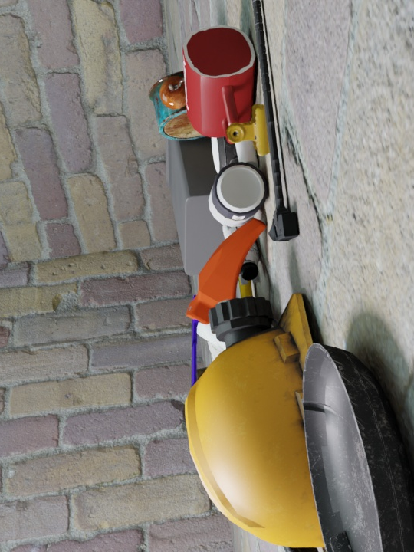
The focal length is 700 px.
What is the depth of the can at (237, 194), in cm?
87.4
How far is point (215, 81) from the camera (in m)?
0.782
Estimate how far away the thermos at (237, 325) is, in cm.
94.8
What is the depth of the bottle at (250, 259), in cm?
97.4
